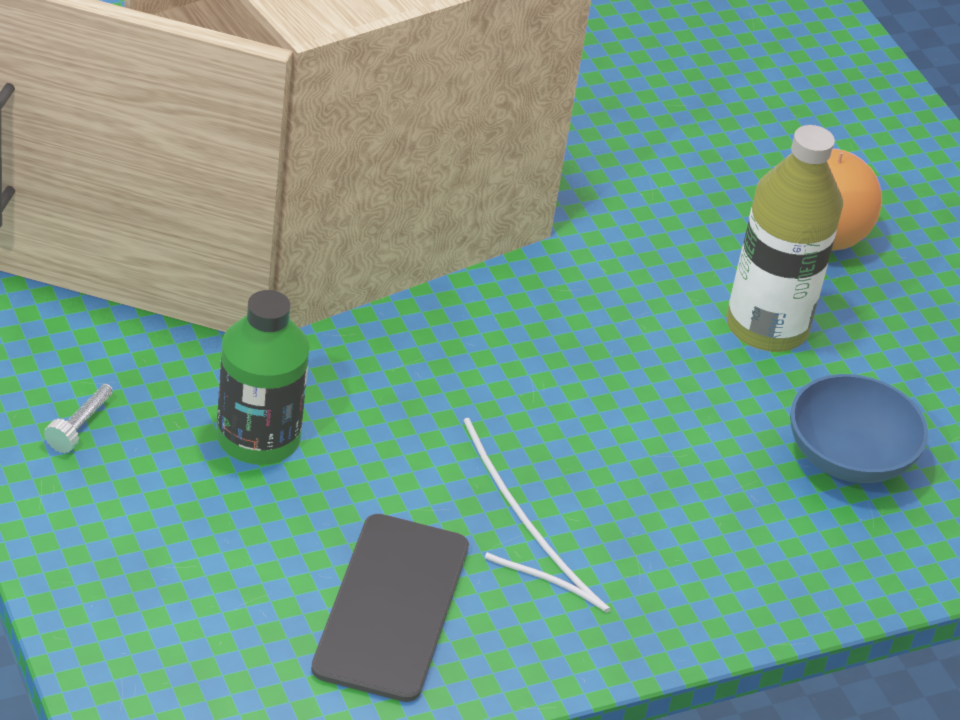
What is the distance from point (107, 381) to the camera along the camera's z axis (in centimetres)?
203.8

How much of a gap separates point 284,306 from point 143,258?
18.0 centimetres

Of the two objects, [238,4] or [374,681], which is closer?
[374,681]

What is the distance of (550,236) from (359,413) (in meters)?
0.265

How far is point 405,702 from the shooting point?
184.7cm

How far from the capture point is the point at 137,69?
1.941 meters

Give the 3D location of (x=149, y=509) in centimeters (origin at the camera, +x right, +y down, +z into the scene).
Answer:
(-23.5, 10.6, 194.9)

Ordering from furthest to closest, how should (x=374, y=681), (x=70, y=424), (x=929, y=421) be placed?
(x=929, y=421) > (x=70, y=424) > (x=374, y=681)

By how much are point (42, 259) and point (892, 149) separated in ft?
2.434

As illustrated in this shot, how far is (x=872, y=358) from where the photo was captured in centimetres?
215.2

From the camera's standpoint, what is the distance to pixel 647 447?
6.731ft

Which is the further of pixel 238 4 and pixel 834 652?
pixel 238 4

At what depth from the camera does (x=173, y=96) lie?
1949 millimetres

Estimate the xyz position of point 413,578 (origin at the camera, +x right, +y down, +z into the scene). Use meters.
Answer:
(-0.047, 0.153, 1.918)

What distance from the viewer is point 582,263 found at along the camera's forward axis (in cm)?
219.6

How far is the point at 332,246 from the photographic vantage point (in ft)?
6.772

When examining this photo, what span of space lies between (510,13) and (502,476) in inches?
13.37
